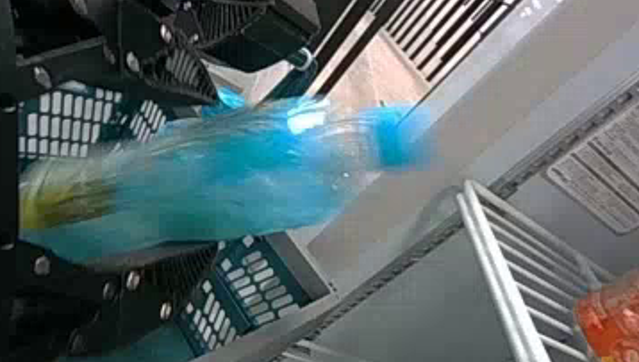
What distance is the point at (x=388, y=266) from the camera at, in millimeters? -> 382 mm
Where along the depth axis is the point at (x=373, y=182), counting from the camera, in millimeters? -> 314 mm
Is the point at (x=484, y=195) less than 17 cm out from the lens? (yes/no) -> No
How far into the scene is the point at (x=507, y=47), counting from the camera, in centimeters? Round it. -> 24 cm
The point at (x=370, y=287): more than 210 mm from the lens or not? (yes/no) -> Yes
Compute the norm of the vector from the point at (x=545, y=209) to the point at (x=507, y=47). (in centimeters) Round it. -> 16 cm
